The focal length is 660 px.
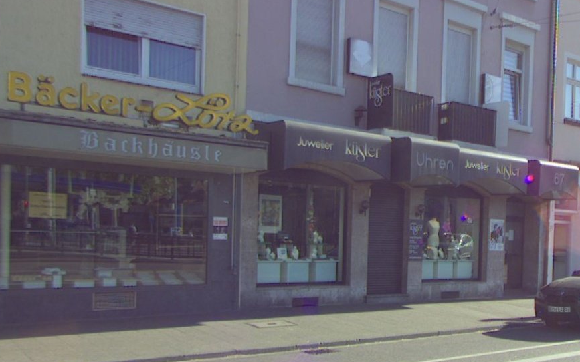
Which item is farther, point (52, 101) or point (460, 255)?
point (460, 255)

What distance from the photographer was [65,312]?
465 inches

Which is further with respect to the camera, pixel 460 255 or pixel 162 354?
pixel 460 255

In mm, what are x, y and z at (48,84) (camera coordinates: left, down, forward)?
(3444, -1314, 10489)

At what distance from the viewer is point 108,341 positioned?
387 inches

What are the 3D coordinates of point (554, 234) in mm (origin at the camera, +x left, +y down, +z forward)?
(-7904, 1504, 18920)

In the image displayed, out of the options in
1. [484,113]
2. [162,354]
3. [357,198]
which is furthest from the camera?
[484,113]

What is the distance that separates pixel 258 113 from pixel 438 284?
20.7 feet

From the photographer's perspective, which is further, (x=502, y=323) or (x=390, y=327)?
(x=502, y=323)

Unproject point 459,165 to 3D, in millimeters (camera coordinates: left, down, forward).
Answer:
(-3888, -352, 14954)

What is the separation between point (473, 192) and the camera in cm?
1747

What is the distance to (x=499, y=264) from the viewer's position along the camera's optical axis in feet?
57.6

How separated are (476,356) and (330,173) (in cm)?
691

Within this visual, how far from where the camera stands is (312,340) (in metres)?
10.2

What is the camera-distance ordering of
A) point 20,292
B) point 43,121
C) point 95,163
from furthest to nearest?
point 95,163 → point 20,292 → point 43,121

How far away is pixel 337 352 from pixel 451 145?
22.4ft

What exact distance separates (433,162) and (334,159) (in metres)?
2.20

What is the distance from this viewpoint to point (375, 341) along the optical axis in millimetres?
10536

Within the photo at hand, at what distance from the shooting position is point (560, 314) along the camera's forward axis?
11.9m

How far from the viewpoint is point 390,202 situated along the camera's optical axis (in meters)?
16.0

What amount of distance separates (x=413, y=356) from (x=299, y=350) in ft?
5.75

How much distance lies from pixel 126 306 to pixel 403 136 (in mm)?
6532

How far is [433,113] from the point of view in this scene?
53.7 feet
